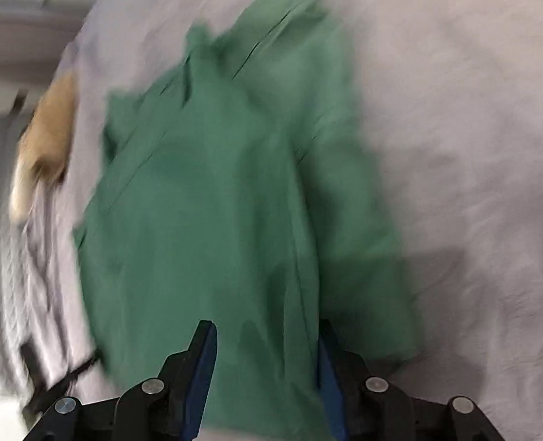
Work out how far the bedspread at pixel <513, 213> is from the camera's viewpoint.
7.7cm
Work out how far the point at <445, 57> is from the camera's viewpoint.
9.2cm
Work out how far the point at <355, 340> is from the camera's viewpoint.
11.6cm
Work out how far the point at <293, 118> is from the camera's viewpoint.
14.1cm
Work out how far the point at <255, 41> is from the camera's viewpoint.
15.8cm
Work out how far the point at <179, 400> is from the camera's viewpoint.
7.1cm
